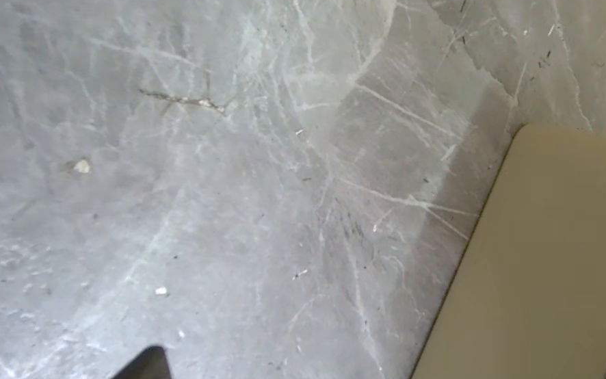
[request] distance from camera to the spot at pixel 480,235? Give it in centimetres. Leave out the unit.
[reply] 24
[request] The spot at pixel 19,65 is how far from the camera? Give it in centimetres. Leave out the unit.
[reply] 15
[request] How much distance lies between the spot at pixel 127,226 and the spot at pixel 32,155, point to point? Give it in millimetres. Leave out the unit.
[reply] 35
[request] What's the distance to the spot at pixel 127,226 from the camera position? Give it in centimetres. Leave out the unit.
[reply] 17
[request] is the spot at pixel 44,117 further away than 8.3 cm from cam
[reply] Yes.
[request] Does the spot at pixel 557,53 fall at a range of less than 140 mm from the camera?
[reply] No.
